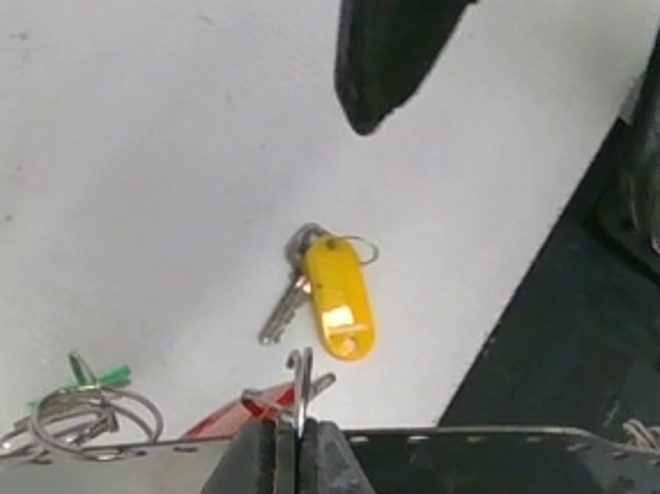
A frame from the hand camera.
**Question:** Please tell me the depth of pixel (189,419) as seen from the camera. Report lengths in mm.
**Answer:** 343

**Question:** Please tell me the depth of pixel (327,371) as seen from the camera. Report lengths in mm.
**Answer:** 369

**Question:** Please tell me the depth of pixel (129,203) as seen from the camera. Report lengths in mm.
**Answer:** 361

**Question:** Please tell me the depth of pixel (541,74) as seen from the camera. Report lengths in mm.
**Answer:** 455

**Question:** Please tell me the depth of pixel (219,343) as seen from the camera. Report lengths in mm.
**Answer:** 357

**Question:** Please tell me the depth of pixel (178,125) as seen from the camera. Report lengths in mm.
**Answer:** 378

